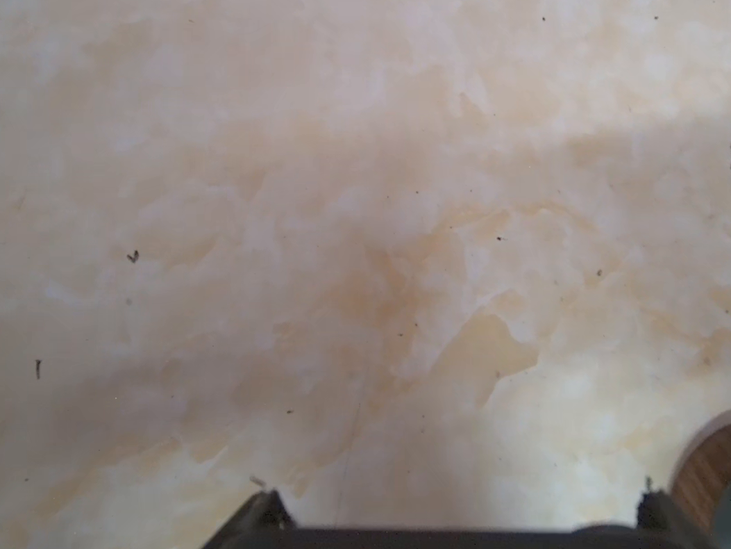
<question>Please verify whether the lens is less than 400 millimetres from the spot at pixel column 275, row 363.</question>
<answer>Yes</answer>
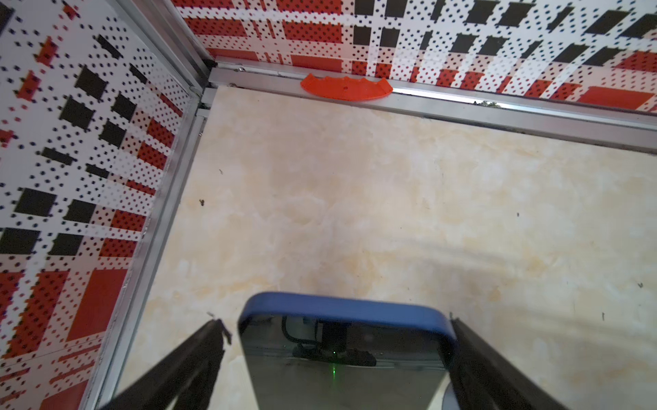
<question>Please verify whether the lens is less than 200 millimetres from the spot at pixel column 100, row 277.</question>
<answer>No</answer>
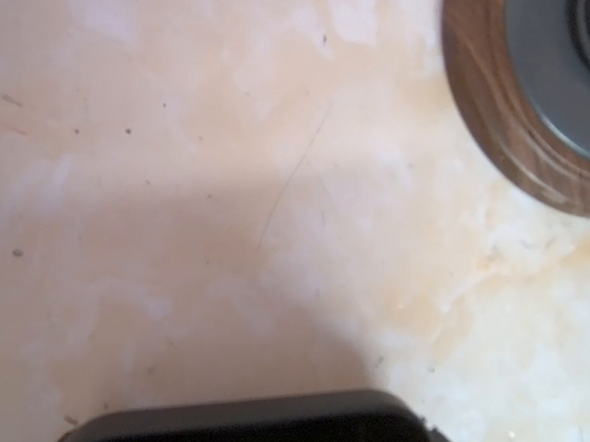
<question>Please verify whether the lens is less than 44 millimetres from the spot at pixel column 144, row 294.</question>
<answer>No</answer>
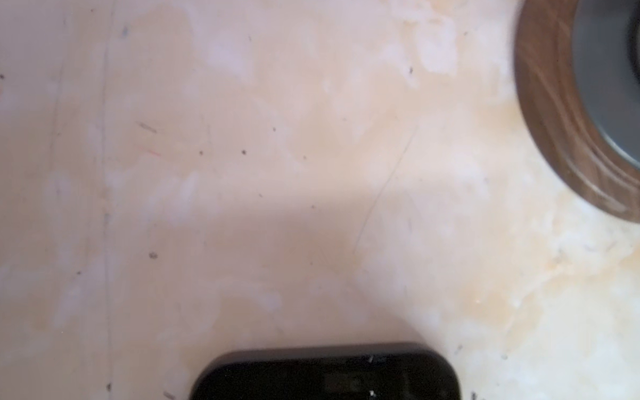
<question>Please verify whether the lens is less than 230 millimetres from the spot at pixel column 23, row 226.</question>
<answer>Yes</answer>
